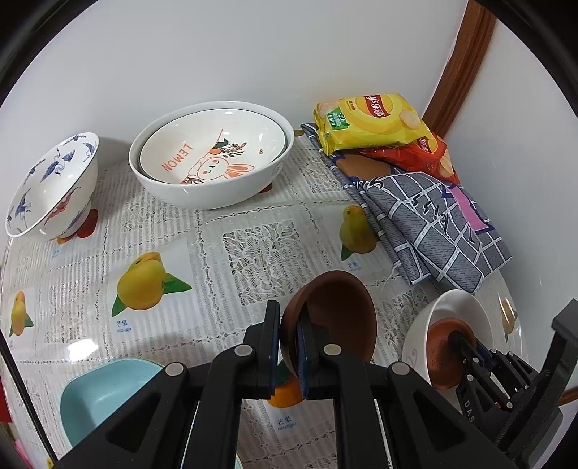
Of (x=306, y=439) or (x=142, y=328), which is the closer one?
(x=306, y=439)

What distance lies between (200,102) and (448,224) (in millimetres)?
413

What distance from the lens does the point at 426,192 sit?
0.852 ft

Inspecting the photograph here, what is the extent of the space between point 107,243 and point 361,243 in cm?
30.6

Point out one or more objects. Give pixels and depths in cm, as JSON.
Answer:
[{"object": "white bowl", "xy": [458, 310], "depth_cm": 17.9}, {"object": "dark brown bowl", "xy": [334, 317], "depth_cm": 13.9}, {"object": "tablecloth", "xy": [252, 249], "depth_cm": 22.5}]

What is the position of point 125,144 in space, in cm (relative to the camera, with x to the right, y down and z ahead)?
(-25.5, -17.1, 25.6)

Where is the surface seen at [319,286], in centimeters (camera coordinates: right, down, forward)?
(1.8, 1.9, 11.8)

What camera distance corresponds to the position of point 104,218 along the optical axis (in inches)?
8.51

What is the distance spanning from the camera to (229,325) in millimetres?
185

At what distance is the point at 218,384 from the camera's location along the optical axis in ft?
0.196

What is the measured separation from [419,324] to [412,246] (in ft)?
0.325

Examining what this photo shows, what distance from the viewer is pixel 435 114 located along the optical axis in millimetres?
389

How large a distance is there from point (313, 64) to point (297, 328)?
38.1cm

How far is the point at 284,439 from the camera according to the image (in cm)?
13.9

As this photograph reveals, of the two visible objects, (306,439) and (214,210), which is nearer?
(306,439)

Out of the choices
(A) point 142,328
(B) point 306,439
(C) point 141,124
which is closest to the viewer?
(B) point 306,439

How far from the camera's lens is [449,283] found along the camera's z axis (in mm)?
187

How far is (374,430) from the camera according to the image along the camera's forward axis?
4.1cm
